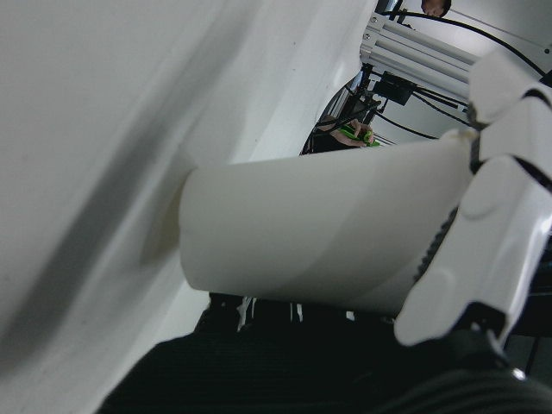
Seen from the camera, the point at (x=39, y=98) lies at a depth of 7.2 centimetres.
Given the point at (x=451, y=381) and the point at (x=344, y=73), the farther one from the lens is the point at (x=344, y=73).
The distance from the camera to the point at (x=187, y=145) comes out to 14.9 centimetres.
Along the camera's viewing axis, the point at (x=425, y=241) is 10.3 centimetres out.
